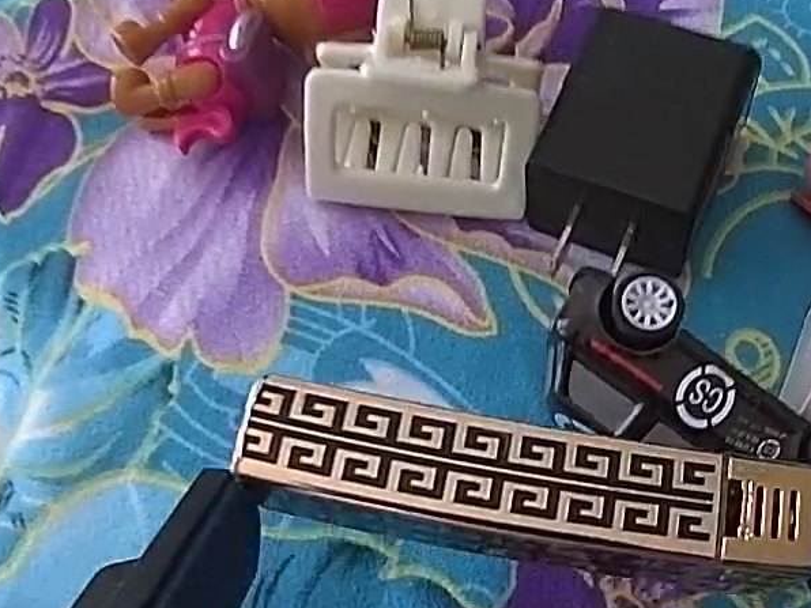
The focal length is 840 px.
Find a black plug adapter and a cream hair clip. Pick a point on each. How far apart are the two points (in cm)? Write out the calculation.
Black plug adapter: pixel (638, 132), depth ≈ 17.6 cm
Cream hair clip: pixel (421, 112), depth ≈ 17.6 cm
Gap across the image ≈ 4.7 cm
Depth gap = 17.6 - 17.6 = 0.0 cm
Total distance = √(gap across the image² + depth gap²) = √(4.7² + 0.0²) = 4.7 cm
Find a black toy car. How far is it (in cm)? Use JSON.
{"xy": [693, 391], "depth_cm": 14.0}
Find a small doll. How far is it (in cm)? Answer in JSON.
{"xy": [237, 30], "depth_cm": 18.4}
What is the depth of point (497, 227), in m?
0.19
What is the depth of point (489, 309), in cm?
17.9
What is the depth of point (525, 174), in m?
0.18
